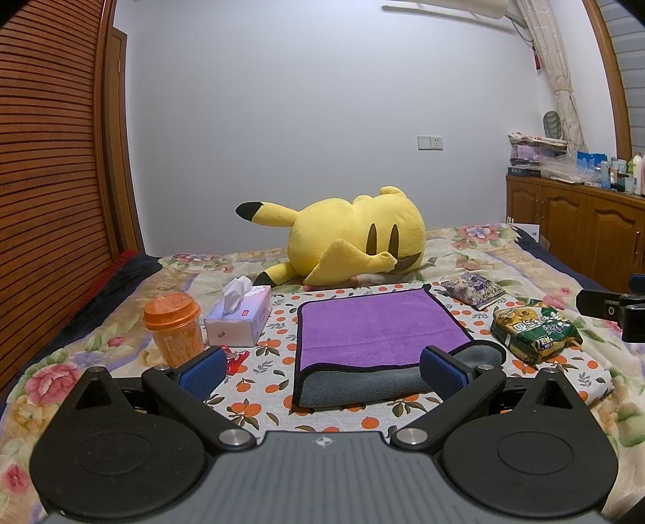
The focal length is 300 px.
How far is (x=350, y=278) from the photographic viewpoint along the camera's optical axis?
773mm

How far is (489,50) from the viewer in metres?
1.442

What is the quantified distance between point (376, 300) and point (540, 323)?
349mm

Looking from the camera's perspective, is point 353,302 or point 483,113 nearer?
point 353,302

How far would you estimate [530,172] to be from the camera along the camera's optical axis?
4.901 ft

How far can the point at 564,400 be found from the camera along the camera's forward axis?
0.216 ft

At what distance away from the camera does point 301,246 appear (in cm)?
78.3

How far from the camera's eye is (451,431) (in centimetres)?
6.3

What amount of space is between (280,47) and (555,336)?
200.6 cm

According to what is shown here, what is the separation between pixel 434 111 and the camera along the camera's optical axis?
5.389 ft

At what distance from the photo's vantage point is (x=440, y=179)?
180.0cm

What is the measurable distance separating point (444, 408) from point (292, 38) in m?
2.092

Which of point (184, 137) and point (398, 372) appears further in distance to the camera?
point (184, 137)

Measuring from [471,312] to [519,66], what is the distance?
2.213m

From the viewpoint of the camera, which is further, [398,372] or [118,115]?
[118,115]

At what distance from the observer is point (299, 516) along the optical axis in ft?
0.123

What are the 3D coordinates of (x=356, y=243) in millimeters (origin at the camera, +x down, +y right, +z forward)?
(-92, 82, 785)

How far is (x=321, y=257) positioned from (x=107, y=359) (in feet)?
1.836

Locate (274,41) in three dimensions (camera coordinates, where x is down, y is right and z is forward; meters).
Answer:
(-1.509, -0.325, 1.443)

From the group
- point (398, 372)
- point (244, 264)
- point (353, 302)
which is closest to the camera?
point (398, 372)

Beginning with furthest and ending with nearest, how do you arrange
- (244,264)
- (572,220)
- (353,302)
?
(572,220) → (244,264) → (353,302)

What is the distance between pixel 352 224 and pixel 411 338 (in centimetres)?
39.5

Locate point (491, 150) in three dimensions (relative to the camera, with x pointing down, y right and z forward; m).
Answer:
(-0.893, 1.151, 1.722)
